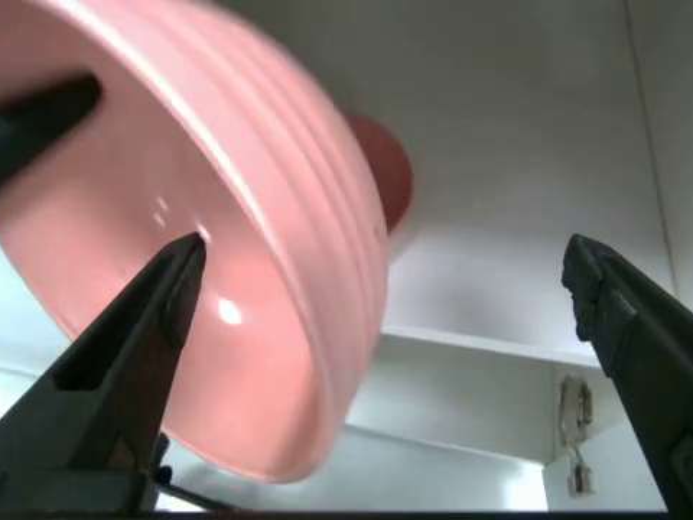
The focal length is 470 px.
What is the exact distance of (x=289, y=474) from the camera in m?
0.147

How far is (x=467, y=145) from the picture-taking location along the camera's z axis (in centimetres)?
36.3

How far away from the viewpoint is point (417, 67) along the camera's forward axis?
16.35 inches

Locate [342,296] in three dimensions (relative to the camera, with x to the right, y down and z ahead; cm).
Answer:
(-0.1, 0.9, 11.1)

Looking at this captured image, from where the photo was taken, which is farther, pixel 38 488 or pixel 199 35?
pixel 199 35

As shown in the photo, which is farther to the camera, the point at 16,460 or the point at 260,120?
the point at 260,120

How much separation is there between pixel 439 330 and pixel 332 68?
26.5 centimetres

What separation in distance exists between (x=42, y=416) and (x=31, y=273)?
0.135m

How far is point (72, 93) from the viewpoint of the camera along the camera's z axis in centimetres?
14.3

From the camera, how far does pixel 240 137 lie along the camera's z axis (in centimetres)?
9.1

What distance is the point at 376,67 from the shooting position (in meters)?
0.423

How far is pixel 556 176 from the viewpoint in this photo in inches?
13.28

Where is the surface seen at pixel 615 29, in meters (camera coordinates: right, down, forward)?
(0.234, -0.200, 0.402)

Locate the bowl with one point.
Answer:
(184, 188)

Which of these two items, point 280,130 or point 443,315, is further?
point 443,315

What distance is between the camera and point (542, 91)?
0.380 metres

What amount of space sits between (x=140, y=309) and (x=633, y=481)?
374 millimetres

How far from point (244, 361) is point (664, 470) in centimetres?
14.1
